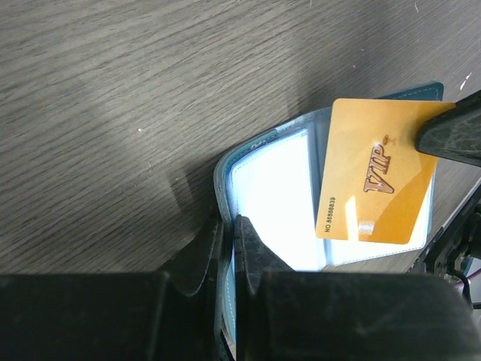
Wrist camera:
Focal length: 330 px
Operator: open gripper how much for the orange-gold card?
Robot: 5.4 centimeters.
